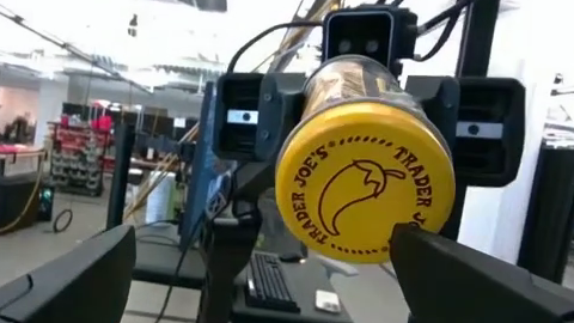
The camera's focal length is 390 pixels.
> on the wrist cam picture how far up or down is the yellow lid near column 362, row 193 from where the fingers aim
15 millimeters up
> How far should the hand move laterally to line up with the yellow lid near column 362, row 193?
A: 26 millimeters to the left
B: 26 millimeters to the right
B: 26 millimeters to the right
